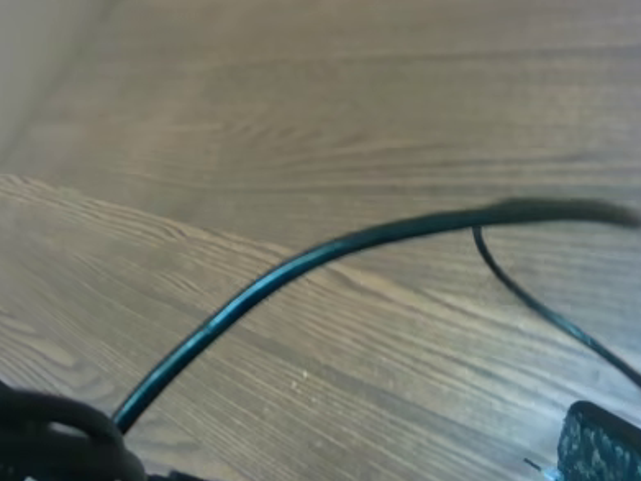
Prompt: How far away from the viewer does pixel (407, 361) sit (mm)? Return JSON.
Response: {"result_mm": 344}

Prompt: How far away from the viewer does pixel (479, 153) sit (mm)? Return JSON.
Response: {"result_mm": 393}

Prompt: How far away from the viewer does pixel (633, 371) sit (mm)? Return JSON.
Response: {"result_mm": 281}

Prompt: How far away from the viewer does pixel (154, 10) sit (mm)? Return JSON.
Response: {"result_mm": 824}

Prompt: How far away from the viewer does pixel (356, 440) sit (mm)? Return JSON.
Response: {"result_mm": 336}

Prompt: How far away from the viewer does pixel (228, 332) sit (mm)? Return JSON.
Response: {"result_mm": 429}

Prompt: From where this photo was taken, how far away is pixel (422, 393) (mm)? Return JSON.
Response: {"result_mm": 330}

